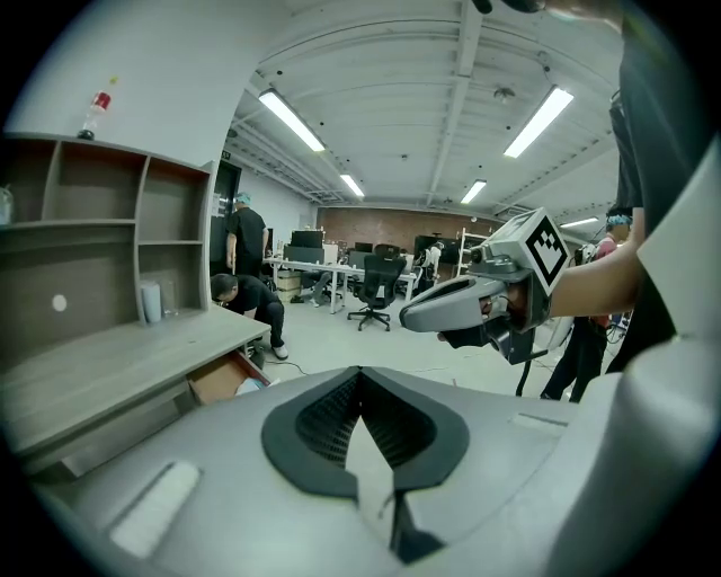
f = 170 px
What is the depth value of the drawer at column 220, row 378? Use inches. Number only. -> 15.8
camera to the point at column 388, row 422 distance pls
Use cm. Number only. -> 7.1
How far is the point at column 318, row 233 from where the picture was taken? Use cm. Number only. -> 266.9
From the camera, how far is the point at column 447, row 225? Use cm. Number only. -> 437.3
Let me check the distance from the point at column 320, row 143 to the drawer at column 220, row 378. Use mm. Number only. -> 2705
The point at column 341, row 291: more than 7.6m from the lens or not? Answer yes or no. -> no
